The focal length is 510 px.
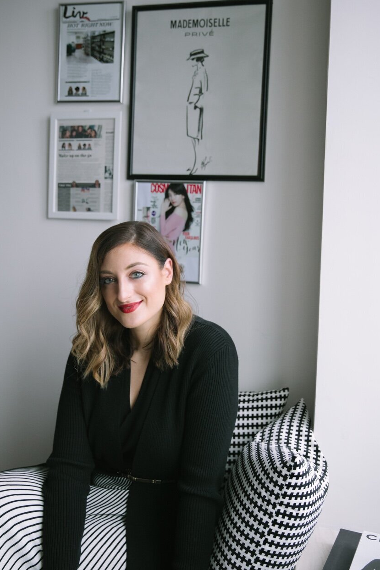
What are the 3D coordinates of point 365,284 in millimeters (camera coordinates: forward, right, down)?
(1538, 525, -1)

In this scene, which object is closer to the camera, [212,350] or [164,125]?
[212,350]

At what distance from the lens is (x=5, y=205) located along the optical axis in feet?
6.93

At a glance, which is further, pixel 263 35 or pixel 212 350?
pixel 263 35

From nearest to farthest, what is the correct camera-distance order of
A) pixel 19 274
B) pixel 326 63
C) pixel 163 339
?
pixel 163 339 < pixel 326 63 < pixel 19 274

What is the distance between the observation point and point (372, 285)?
1.53m

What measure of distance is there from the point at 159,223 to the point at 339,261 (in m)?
0.70

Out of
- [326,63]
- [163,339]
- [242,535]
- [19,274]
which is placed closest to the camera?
[242,535]

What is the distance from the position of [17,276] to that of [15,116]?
652 millimetres

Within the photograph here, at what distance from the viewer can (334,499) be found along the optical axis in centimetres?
158

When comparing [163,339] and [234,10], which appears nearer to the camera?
[163,339]

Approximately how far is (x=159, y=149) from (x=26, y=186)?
23.0 inches

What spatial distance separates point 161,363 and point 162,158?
2.76 feet

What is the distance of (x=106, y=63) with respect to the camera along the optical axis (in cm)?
197

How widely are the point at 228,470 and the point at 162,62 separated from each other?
1.46 m

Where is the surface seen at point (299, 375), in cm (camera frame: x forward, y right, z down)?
(183, 39, 32)

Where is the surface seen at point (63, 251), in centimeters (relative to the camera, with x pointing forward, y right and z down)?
(206, -51, -13)

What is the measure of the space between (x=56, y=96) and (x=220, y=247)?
897 millimetres

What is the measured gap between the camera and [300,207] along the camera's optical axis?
1.81 metres

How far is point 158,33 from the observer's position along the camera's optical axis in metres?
1.91

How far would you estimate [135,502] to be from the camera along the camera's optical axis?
4.63 feet

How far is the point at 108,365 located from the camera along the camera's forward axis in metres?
1.50

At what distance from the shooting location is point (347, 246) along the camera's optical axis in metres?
1.55
